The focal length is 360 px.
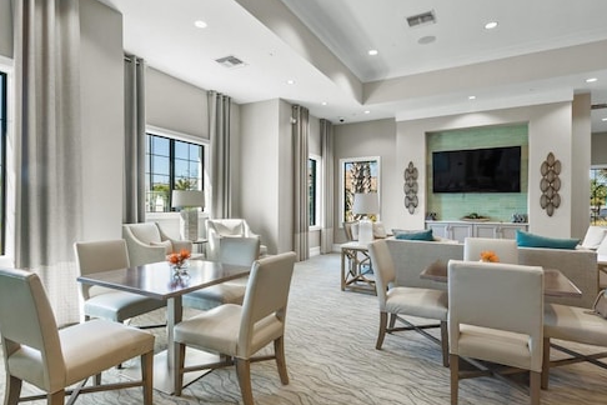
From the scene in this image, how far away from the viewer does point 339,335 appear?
11.0ft

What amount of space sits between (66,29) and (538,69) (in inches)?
261

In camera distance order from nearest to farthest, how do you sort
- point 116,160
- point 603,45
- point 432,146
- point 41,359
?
point 41,359 → point 116,160 → point 603,45 → point 432,146

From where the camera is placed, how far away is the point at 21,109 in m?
3.16

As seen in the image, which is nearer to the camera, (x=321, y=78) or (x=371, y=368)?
(x=371, y=368)

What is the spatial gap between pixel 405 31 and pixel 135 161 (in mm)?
4359

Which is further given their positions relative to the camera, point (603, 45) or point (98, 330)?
point (603, 45)

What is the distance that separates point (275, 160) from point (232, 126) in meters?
1.16

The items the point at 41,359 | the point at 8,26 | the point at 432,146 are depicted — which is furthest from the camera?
the point at 432,146

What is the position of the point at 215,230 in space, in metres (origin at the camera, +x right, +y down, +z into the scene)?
(-1.55, 0.50, 6.22)

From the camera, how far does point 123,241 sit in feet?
9.96

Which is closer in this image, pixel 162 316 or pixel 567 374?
pixel 567 374

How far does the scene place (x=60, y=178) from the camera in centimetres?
341

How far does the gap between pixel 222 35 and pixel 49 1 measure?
5.97ft

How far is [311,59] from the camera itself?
17.6 feet

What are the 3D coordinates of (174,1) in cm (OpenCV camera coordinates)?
(-135, -207, 381)

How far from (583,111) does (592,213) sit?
474 cm

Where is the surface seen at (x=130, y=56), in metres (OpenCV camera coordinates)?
(-2.41, -2.01, 5.03)

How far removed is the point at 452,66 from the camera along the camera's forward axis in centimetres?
668

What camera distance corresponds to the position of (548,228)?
691cm

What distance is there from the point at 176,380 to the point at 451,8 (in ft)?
17.5

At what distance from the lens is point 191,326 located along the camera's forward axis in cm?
215

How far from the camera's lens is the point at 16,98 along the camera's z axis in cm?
313
